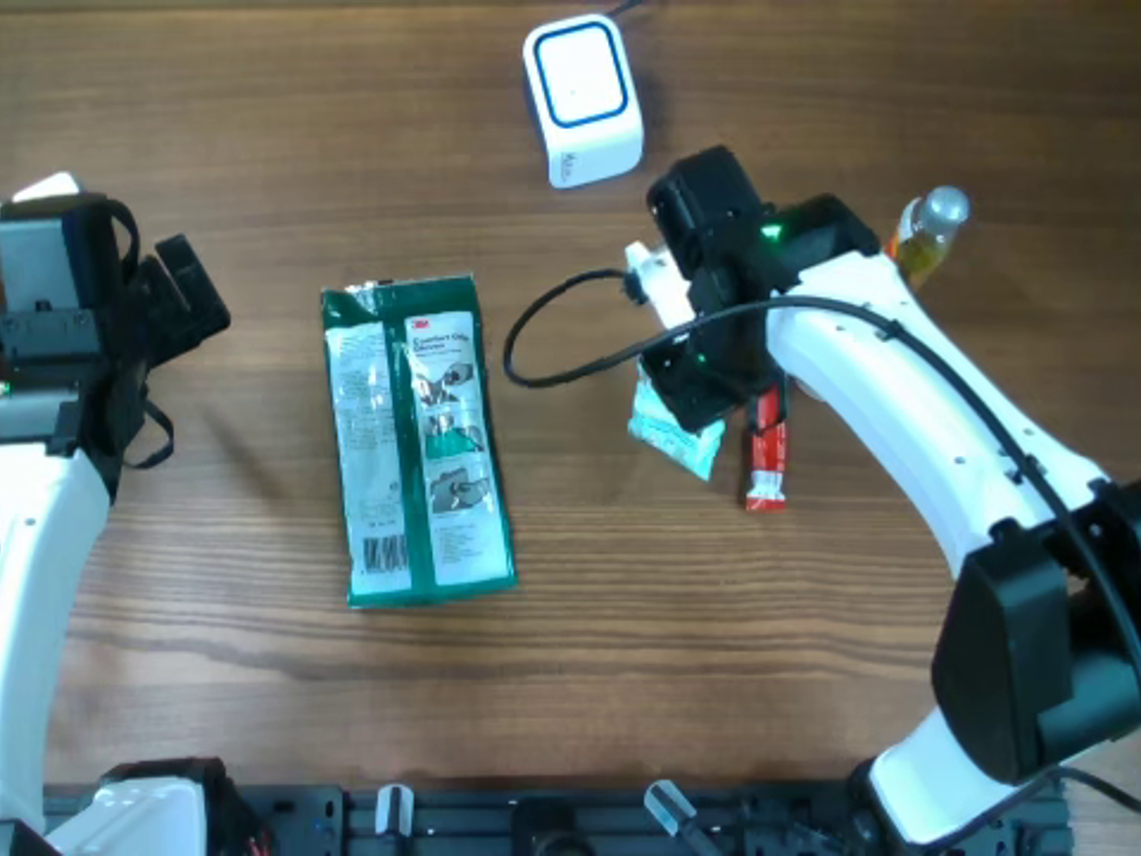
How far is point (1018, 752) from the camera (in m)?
0.451
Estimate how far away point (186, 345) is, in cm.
71.0
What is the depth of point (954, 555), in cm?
47.3
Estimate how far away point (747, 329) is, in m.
0.602
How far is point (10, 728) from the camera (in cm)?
43.5
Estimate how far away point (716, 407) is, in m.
0.742
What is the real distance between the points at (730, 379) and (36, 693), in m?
0.453
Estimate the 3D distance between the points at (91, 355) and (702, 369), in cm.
38.2
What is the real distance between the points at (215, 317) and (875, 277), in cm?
42.0
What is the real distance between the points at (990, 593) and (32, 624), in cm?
39.5
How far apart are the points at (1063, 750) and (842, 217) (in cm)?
28.1
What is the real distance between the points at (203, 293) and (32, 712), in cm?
33.6
